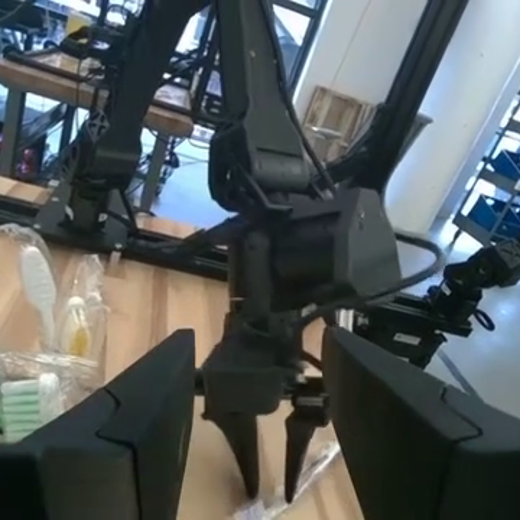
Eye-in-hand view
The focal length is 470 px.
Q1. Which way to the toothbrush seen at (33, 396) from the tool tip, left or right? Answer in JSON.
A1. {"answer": "left"}

